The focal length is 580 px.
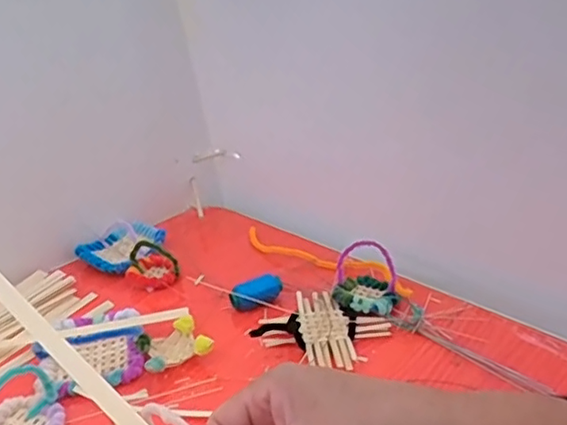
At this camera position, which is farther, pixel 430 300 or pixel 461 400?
pixel 430 300

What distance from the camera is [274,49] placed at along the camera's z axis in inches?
23.90

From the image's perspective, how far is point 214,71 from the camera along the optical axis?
2.357 feet

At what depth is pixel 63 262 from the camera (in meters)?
0.708

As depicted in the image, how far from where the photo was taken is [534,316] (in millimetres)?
544

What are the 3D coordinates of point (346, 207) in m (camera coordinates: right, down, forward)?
(0.082, -0.007, 0.750)

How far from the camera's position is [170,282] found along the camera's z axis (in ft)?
2.112

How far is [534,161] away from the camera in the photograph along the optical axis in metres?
0.377

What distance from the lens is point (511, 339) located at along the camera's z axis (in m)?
0.552

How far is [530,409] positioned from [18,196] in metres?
0.606

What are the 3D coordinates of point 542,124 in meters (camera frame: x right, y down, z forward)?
(0.148, -0.051, 0.332)

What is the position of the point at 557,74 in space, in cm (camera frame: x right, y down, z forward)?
(12.7, -6.4, 26.8)

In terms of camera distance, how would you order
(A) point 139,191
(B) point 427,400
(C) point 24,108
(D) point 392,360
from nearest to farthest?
(B) point 427,400 → (D) point 392,360 → (C) point 24,108 → (A) point 139,191

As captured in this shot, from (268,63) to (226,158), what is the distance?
240mm

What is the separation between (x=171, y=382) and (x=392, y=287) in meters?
0.238

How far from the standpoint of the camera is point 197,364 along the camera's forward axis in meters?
0.537

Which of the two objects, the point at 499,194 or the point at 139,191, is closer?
the point at 499,194

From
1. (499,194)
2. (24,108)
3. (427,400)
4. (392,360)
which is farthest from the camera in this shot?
(24,108)

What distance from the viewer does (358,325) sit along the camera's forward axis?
558mm

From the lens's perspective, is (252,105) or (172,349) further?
(252,105)

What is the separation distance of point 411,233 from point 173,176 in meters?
0.352

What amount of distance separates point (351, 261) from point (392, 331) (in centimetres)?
12.6

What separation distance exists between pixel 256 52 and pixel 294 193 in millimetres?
221
